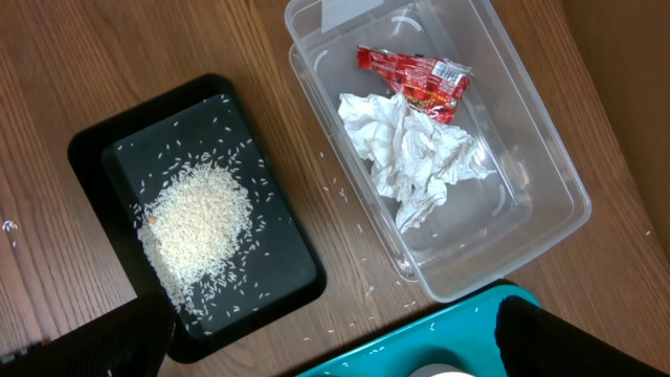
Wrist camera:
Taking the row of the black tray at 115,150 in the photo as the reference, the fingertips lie below it.
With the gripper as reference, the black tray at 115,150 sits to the left.
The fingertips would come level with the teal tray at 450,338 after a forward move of 22.3 cm.
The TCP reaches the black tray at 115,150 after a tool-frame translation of 25.5 cm left, 5.8 cm down and 29.8 cm forward.
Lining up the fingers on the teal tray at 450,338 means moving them 14.1 cm right and 27.6 cm down.
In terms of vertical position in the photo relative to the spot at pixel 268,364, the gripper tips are further up.
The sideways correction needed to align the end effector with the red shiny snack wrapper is 10.9 cm right.
